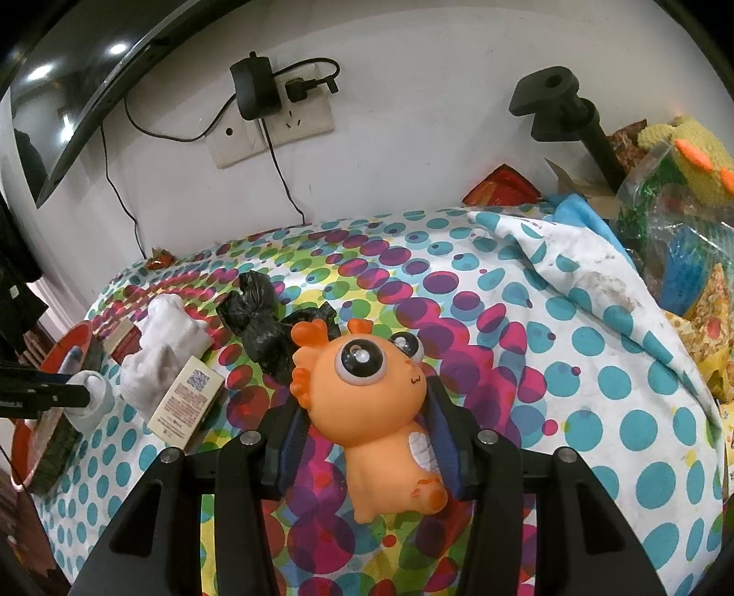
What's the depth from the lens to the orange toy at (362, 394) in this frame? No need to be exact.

Measured from the camera, the orange toy at (362, 394) is 9 centimetres away.

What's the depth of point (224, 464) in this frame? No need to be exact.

Measured from the camera, point (224, 464) is 6 centimetres away.

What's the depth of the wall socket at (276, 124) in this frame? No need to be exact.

Measured from the camera, the wall socket at (276, 124) is 26 centimetres away.

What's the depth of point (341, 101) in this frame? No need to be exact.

Measured from the camera, point (341, 101) is 24 centimetres away.

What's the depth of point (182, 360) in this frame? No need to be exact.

Measured from the camera, point (182, 360) is 19 centimetres away.

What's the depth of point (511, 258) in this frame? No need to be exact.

Measured from the camera, point (511, 258) is 21 centimetres away.

